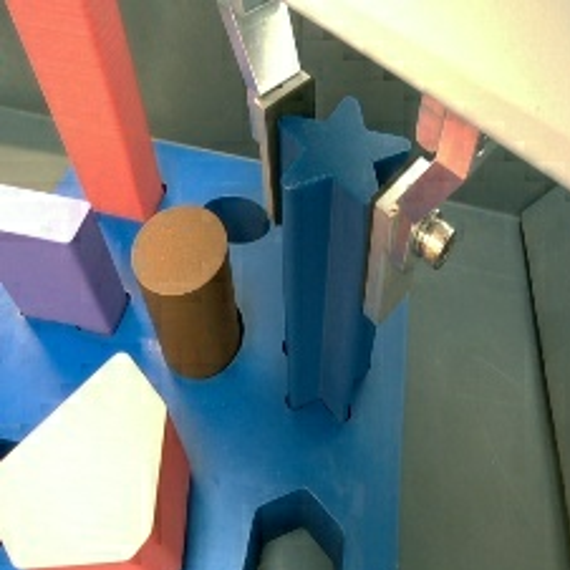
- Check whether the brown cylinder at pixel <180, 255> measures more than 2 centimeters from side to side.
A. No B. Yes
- B
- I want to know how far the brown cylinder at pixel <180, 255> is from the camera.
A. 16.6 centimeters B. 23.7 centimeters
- A
